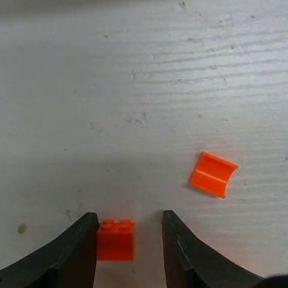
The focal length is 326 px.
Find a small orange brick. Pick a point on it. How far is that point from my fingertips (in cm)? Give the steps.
Where the fingertips would meet: pixel (130, 218), depth ≈ 14.9 cm
Small orange brick: pixel (115, 238), depth ≈ 14.1 cm
Ahead = object depth − fingertip depth = 14.1 − 14.9 = -0.8 cm
Right of the fingertips ≈ -0.6 cm
Down from the fingertips ≈ 0.8 cm
Straight-line distance = √(ahead² + right² + down²) = √((-0.8)² + (-0.6)² + 0.8²) = 1.3 cm
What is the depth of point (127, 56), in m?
0.144
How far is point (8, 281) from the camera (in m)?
0.073
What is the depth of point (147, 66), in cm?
14.4
